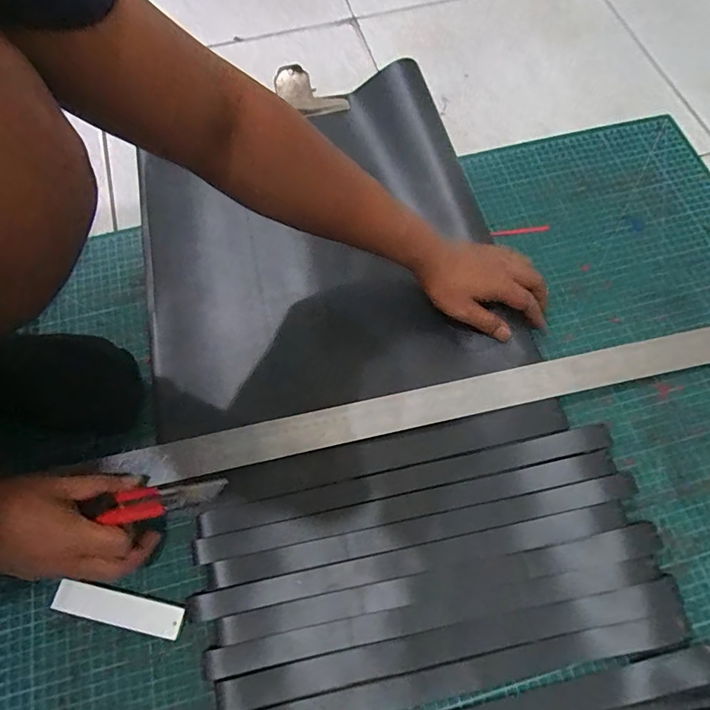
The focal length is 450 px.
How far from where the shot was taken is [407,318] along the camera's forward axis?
1.663 feet

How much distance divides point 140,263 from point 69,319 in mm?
102

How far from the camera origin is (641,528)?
15.90 inches

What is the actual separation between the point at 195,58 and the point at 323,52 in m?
0.466

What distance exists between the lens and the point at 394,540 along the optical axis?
0.422 meters

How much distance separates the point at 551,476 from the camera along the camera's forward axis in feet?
1.417

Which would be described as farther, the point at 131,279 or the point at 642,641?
the point at 131,279

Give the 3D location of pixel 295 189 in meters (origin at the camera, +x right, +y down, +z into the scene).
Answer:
(-0.052, -0.143, 0.387)

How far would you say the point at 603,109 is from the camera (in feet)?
2.046

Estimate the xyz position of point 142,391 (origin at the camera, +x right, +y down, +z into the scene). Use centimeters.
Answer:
(-22.8, 3.9, 48.2)

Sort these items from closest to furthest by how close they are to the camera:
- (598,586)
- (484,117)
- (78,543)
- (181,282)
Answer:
(78,543) → (598,586) → (181,282) → (484,117)

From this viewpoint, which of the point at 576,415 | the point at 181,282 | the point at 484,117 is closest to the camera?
the point at 576,415

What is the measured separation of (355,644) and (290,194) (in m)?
0.395

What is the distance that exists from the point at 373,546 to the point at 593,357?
29.9 centimetres

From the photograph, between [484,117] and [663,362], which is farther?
[484,117]

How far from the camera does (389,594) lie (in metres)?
0.405

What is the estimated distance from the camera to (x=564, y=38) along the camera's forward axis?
703 mm

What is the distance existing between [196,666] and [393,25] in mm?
857

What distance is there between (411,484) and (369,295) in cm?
21.3

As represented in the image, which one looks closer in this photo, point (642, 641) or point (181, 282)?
point (642, 641)

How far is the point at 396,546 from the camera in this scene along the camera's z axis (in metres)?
0.419

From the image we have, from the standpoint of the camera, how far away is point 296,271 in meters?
0.530

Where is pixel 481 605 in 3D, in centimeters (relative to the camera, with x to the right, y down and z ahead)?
(11.2, 22.2, 39.9)
